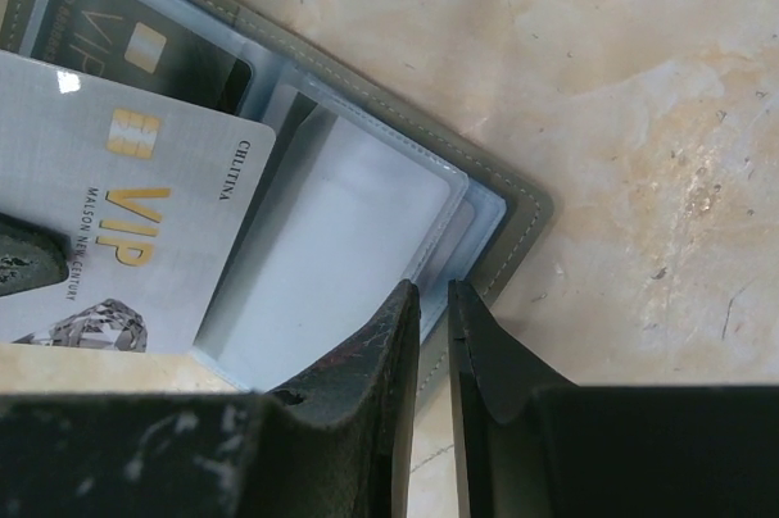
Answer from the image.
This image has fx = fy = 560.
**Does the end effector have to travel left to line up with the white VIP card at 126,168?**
yes

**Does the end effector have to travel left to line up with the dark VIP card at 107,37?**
yes

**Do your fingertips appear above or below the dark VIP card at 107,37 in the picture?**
In the picture, the fingertips are below the dark VIP card at 107,37.

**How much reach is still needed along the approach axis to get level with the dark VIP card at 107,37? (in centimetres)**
To be level with the dark VIP card at 107,37, the gripper must still advance 4.8 centimetres.

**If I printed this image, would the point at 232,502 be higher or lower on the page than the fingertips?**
In the image, the point at 232,502 appears lower than the fingertips.

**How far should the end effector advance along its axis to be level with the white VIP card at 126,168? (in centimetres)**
Projected onto the approach axis, the distance from the fingertips to the white VIP card at 126,168 comes to 0.6 centimetres.

